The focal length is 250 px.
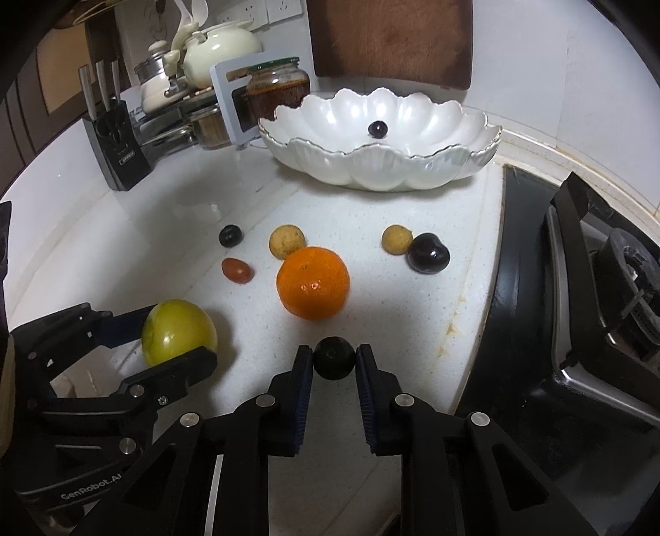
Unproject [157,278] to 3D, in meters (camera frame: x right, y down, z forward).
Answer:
(-0.172, -0.006, 0.206)

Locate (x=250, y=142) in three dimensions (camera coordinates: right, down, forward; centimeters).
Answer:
(-14.8, -25.2, 38.6)

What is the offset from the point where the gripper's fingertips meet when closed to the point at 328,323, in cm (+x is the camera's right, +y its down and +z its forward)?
(-0.4, -1.2, 3.0)

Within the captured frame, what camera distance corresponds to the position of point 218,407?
0.130 m

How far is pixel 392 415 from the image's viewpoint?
74mm

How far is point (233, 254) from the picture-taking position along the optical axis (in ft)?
0.688

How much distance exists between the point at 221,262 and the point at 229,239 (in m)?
0.022

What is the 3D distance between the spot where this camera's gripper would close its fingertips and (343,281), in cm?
4.2

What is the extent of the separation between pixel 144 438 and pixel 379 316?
143 millimetres

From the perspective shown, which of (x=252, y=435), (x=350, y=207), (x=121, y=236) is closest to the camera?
(x=252, y=435)

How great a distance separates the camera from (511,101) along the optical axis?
0.233m

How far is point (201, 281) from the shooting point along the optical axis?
0.195 metres

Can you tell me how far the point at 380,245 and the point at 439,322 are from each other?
0.078m

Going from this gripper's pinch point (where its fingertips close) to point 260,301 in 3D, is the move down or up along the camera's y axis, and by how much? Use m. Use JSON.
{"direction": "up", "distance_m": 0.024}

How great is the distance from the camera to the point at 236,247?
0.705 ft

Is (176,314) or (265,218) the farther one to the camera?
(265,218)

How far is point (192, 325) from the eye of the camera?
117mm

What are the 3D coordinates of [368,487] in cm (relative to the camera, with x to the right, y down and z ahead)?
(1.8, 10.1, 9.6)

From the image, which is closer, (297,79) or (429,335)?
(429,335)

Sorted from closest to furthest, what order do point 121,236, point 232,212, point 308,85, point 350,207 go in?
point 350,207 < point 232,212 < point 121,236 < point 308,85

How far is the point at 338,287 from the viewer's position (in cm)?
14.4

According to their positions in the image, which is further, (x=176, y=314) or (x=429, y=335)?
(x=429, y=335)

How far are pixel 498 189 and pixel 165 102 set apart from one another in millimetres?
636

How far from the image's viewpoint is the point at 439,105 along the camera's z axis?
0.290 metres

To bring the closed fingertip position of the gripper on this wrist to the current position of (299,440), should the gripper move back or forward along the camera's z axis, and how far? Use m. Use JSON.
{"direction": "back", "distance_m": 0.059}

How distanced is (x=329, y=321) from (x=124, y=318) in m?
0.131

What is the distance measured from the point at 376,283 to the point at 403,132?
0.928 ft
